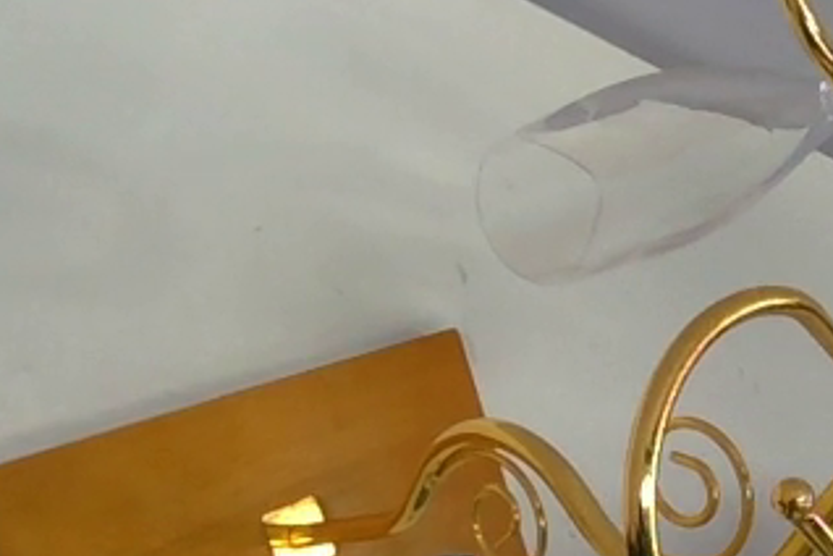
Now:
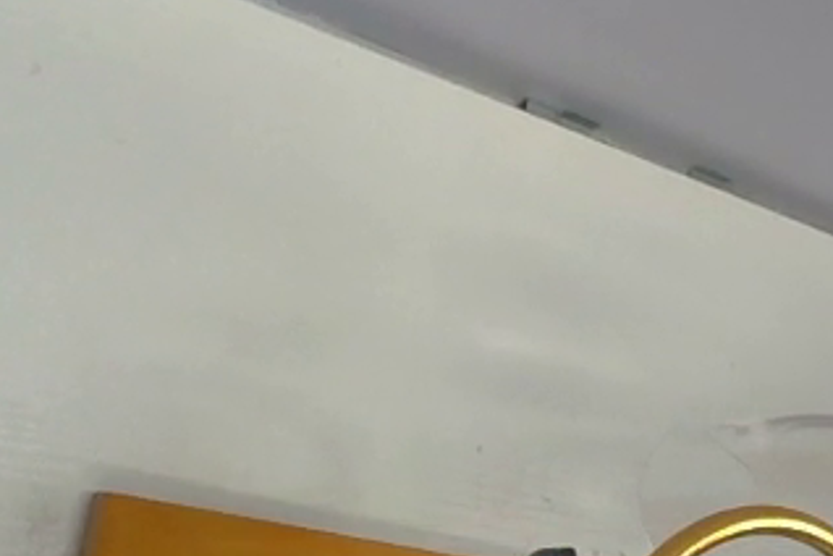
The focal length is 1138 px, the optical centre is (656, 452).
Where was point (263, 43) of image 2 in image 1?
out of view
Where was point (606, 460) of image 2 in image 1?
[409, 257]
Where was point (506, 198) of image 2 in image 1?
out of view
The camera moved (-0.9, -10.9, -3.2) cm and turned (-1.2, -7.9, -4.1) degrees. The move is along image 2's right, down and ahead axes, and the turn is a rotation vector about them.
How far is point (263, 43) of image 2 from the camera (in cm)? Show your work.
Same point in image 1: out of view, so can't triangulate
Depth by eye ≈ 45.1 cm
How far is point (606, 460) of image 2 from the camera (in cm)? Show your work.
Same point in image 1: (409, 257)
Lens distortion: small
With the camera's turn undone = (409, 257) rotated by (1.2, 7.9, 4.1) degrees = (584, 225)
Parallax in y = 225 − 460 = -235 px
Pixels from centre = 225 − 452 = -227 px
Depth = (focal length × move down − pixels from centre × move ahead) / parallax = (1138 × (-10.9) − (-227) × (-3.2)) / (-235) = (-12404.2 − 726.4) / (-235) = -13130.6 / (-235) = 55.9 cm
